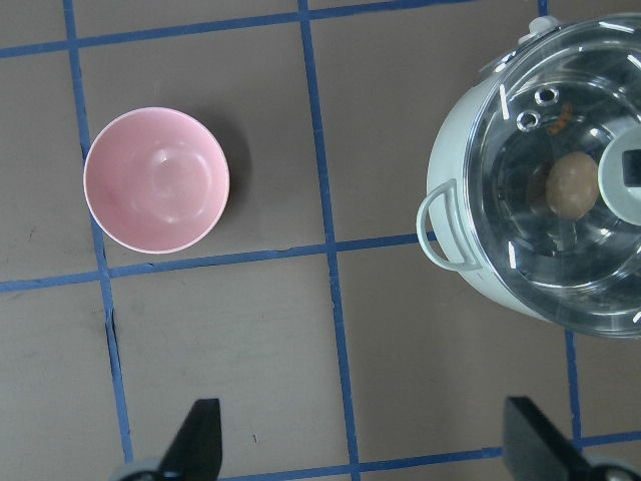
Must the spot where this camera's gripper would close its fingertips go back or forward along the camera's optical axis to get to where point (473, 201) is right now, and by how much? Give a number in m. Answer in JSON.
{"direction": "forward", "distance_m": 0.184}

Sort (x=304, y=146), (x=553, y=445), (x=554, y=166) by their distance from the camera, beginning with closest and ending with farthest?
(x=553, y=445)
(x=554, y=166)
(x=304, y=146)

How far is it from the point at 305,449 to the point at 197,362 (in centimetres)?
14.7

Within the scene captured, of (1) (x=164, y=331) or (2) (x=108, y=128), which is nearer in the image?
(2) (x=108, y=128)

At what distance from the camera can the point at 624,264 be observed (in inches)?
16.30

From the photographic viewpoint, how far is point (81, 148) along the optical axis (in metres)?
0.477

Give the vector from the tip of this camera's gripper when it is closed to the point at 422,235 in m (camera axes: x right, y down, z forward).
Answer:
(0.067, -0.061, 0.214)

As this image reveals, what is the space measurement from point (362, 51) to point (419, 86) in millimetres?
68

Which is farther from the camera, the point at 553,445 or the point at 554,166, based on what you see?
the point at 554,166

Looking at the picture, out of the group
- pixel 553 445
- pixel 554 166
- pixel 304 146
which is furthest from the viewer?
pixel 304 146

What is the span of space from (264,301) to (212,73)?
0.239m

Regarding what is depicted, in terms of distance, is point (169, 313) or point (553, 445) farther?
point (169, 313)

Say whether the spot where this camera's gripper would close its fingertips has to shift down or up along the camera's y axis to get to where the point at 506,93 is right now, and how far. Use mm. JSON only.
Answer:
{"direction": "up", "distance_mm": 168}

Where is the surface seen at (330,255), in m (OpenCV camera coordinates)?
(0.005, 0.016, 0.480)

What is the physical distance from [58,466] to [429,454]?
396 mm

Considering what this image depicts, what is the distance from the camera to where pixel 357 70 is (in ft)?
1.544

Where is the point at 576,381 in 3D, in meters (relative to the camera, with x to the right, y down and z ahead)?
(0.264, 0.149, 0.485)

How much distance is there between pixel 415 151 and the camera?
474 mm

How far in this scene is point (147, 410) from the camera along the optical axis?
19.29 inches

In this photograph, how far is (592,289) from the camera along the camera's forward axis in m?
0.401

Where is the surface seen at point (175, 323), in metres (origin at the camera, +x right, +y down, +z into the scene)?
(-0.156, 0.087, 0.485)

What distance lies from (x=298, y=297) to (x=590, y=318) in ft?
0.869

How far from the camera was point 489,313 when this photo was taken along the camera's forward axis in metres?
0.482

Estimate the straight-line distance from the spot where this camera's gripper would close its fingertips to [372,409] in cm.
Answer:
35.1

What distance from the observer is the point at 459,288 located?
1.580 feet

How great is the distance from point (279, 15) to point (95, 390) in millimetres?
434

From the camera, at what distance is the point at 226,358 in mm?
487
